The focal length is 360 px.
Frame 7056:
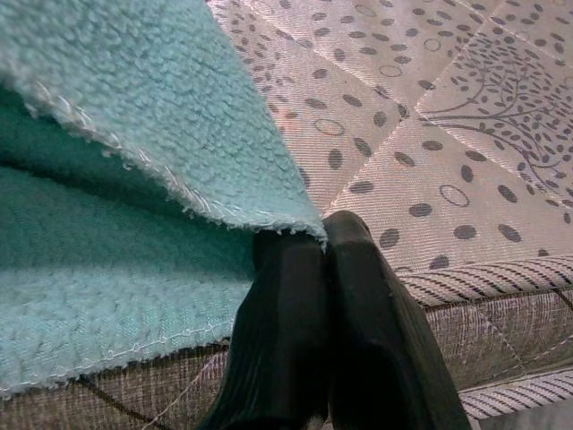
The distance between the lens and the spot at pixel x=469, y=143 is 14.8 cm.
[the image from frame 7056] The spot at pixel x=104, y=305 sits 7.6 cm from the camera.
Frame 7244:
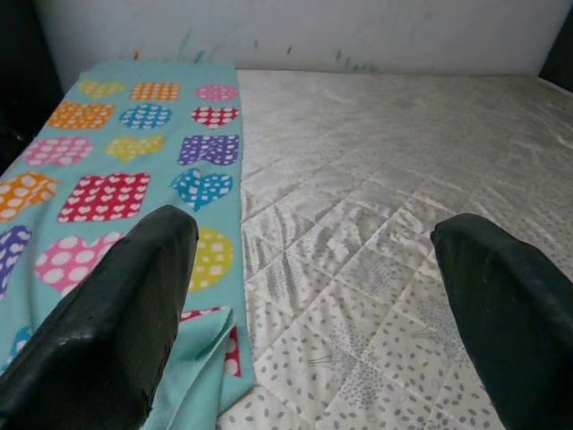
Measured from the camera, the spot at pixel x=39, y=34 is 109.0 cm away.
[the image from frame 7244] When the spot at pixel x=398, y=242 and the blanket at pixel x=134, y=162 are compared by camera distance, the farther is the blanket at pixel x=134, y=162.
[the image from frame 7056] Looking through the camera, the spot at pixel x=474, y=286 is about 11.3 cm away.
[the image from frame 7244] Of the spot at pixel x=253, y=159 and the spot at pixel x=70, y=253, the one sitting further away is the spot at pixel x=253, y=159.
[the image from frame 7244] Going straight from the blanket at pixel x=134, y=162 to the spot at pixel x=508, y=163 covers 89.7 cm.
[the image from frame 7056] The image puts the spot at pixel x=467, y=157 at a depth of 14.4 cm.
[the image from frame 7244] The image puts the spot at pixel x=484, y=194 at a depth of 78.1 cm.
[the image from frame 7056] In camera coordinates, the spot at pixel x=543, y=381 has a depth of 15.7 cm.
